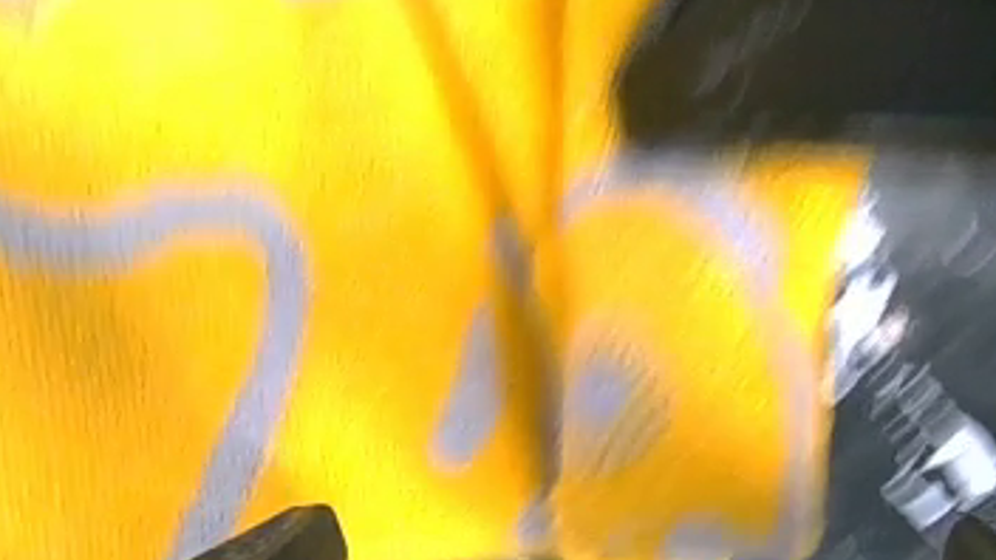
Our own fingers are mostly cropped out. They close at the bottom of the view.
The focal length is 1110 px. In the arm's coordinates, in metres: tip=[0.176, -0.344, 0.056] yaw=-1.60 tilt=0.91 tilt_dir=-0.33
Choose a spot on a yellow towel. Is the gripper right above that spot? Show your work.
Yellow towel: at (190, 216)
Spot straight below the gripper: (598, 534)
Offset right in the picture ≈ -0.058 m
Offset up in the picture ≈ 0.047 m
Picture right, in the arm's axes = (cos(yaw), sin(yaw)) = (cos(-1.60), sin(-1.60)) = (-0.029, -1.000)
Picture up, in the arm's axes = (-sin(yaw), cos(yaw)) = (1.000, -0.029)
Move = offset right × picture right + offset up × picture up = -0.058 × (-0.029, -1.000) + 0.047 × (1.000, -0.029) = (0.049, 0.057) m
Target = tip + move = (0.176, -0.344) + (0.049, 0.057) = (0.225, -0.287) m
Distance to move = √(0.049² + 0.057²) = 0.075 m
Lined up (within 0.02 m)? 0.075 ≥ 0.02, so no
